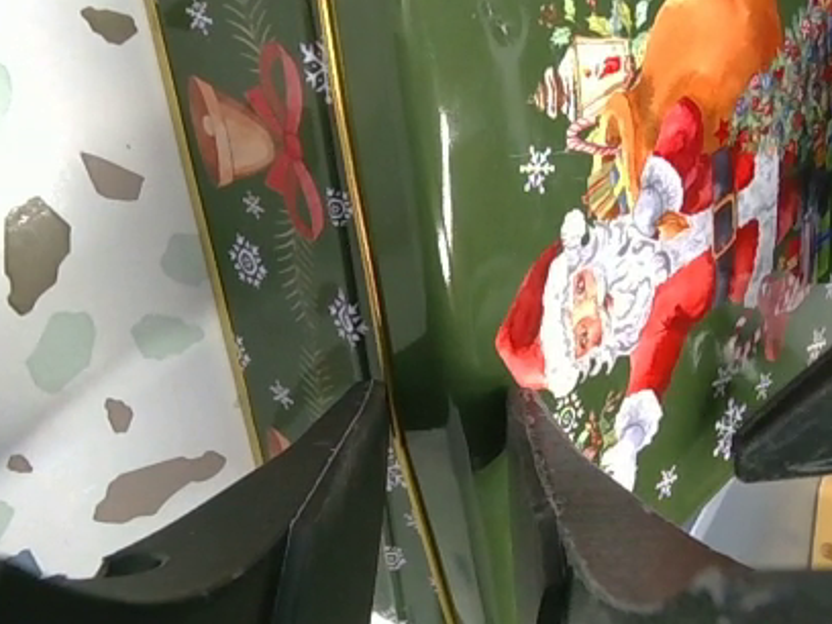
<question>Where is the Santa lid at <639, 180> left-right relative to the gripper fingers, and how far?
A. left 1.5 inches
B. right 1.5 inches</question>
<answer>B</answer>
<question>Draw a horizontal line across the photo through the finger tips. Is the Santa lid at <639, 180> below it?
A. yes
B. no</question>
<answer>B</answer>
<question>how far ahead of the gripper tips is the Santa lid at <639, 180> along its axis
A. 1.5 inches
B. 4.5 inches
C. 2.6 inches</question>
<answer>A</answer>
